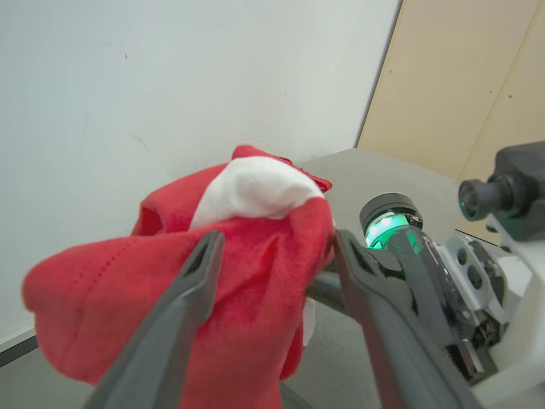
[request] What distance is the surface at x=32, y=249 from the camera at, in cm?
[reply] It's roughly 50.2cm from the lens.
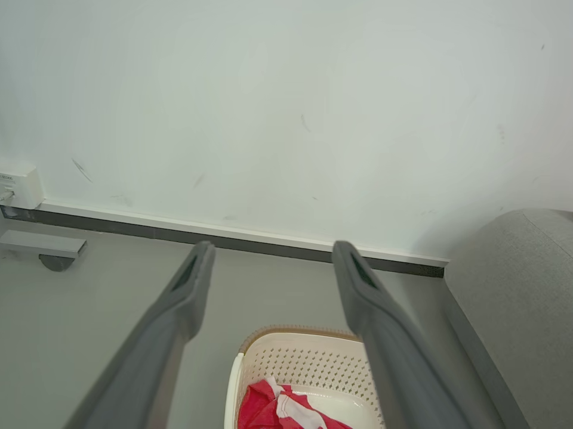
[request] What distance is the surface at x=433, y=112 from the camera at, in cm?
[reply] It's roughly 61.9cm from the lens.
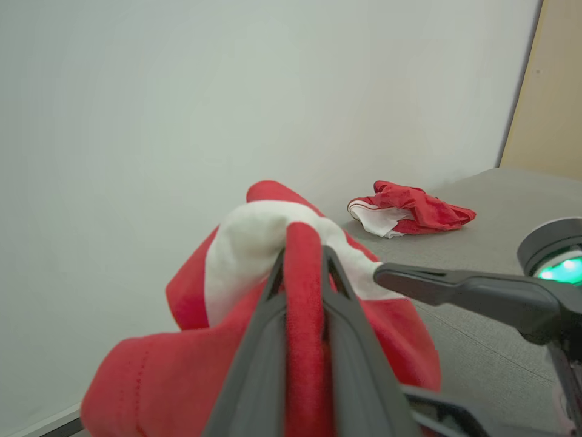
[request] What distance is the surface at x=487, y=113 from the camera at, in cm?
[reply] It's roughly 127.3cm from the lens.
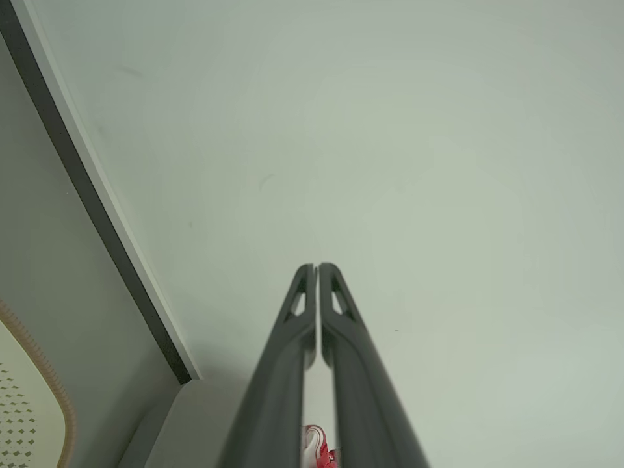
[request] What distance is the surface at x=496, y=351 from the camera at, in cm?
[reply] It's roughly 70.6cm from the lens.
